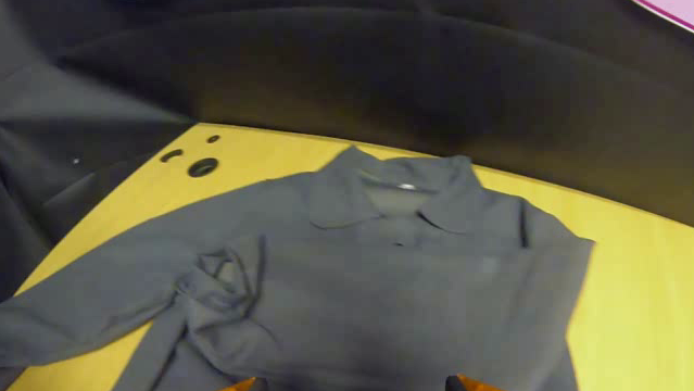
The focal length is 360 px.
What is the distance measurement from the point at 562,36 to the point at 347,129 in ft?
1.145

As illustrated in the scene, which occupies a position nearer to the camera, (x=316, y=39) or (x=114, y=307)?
(x=114, y=307)

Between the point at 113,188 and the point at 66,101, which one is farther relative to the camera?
the point at 113,188

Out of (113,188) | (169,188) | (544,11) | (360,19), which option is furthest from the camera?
(113,188)

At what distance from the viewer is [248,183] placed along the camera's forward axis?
50.2 cm

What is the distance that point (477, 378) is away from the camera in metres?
0.226

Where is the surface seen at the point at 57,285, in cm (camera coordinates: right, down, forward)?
(-38.0, 11.5, 32.2)

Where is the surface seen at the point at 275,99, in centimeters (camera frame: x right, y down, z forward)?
(-10.9, -17.0, 51.3)

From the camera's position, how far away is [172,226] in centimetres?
41.4

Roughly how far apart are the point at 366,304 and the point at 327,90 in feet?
1.047

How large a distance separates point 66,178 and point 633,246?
3.593 feet

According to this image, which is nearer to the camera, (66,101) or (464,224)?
(464,224)

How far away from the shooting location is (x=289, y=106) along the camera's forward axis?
1.712 ft

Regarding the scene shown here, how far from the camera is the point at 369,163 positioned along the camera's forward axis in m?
0.475

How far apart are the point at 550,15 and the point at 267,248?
402 mm

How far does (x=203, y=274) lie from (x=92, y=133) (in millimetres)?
599

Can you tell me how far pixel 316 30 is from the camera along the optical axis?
36.0cm

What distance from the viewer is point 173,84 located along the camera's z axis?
0.537 m

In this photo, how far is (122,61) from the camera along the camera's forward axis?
0.491 metres

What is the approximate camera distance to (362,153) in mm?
482

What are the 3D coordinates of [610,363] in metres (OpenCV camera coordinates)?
(0.261, 0.174, 0.228)

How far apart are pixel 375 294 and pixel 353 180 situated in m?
0.184

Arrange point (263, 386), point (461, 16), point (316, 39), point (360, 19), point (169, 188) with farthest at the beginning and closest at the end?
point (169, 188) > point (316, 39) > point (360, 19) > point (461, 16) > point (263, 386)
